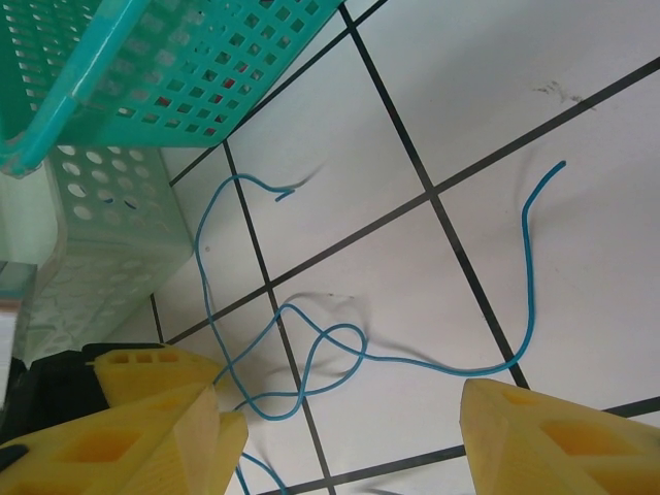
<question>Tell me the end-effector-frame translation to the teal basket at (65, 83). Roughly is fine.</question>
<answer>Left by 10 cm, up by 6 cm, forward by 9 cm.</answer>
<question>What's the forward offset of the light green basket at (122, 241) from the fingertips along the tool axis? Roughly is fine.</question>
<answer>12 cm.</answer>
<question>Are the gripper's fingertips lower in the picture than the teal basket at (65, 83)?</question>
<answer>Yes.</answer>
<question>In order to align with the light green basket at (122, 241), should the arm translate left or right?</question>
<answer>Left.</answer>
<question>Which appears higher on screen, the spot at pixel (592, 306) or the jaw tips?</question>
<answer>The spot at pixel (592, 306).</answer>
